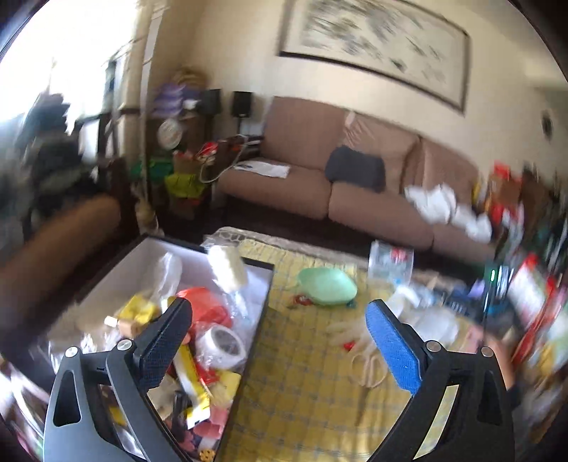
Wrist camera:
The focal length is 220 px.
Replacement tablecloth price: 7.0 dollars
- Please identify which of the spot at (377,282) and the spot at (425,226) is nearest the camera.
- The spot at (377,282)
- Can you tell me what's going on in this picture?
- A gripper with black and blue fingers reaches over a cluttered table with a container full of assorted items, in a living room with a couch and a large framed picture behind.
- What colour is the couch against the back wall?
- Brown
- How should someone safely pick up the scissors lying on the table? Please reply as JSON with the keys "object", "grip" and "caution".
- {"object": "scissors", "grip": "hold them by the handle loops with the blades closed", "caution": "keep the blades pointed away from people and avoid snagging the cloth"}
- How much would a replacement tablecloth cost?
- 7.0 dollars
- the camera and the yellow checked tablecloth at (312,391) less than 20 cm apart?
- Nope
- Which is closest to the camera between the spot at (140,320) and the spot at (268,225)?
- The spot at (140,320)
